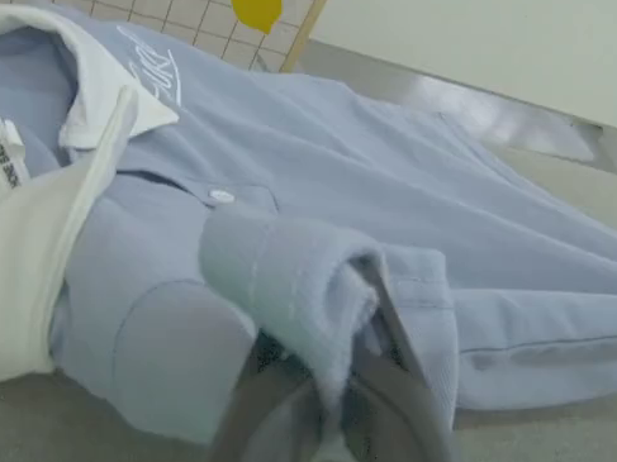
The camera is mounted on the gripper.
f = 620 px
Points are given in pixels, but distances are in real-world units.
Could you work out the distance between the point at [17, 22] and the point at [488, 365]? Roughly is fine. 27 cm
For this image, determine the depth of the point at [61, 125]. Roughly is fine. 28 cm
Camera-to-point at [526, 90] range? Roughly is fine. 146 cm
Which sits closer to the camera, the point at [592, 114] or the point at [17, 22], in this frame? the point at [17, 22]
Quick one: the point at [488, 365] nearer the lens than the point at [91, 270]? (Y/N) N
Camera distance of the point at [404, 5]? Roughly is fine. 119 cm
For the log: distance between the point at [592, 114] and the point at [91, 270]? Roughly is fine. 164 cm
